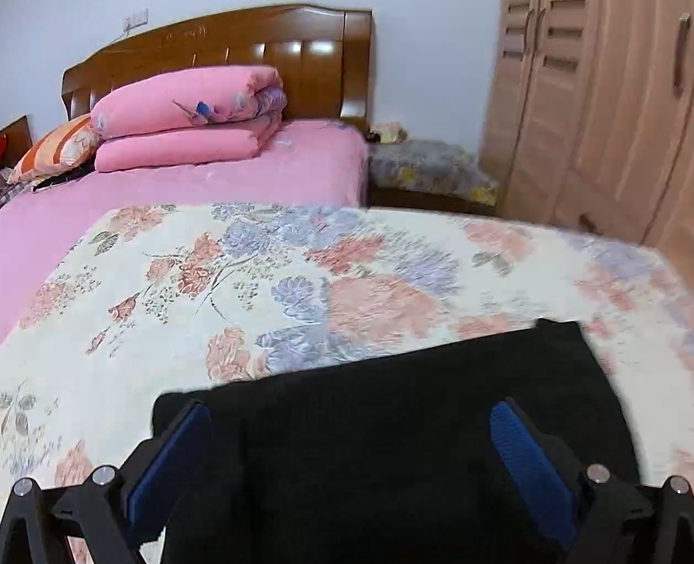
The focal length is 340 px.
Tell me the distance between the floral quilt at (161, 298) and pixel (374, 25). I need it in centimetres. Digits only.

155.6

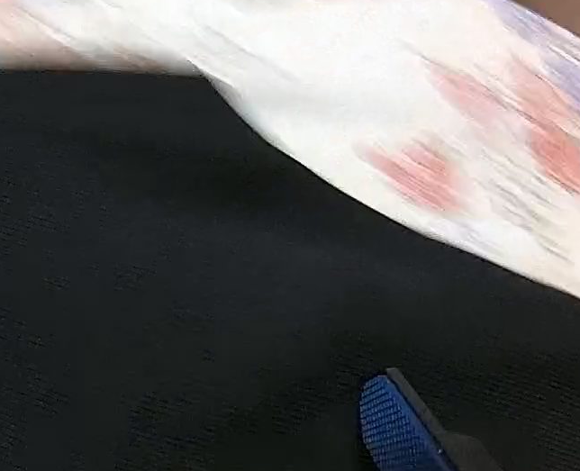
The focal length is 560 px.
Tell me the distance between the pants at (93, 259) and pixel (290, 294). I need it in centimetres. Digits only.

5.4

